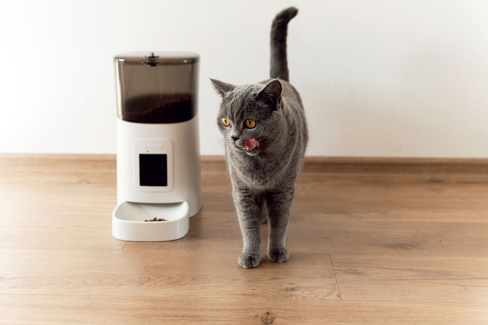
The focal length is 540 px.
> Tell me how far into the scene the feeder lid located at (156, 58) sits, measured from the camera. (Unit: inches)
roughly 43.7 inches
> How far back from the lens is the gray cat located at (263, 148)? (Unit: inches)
roughly 37.4 inches
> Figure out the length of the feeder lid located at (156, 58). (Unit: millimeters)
roughly 180 millimeters
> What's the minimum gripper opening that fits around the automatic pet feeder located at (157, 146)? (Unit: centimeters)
roughly 17.3 centimeters
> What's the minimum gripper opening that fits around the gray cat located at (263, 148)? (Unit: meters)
roughly 0.145 meters
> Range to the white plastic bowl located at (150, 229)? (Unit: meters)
roughly 1.089 meters
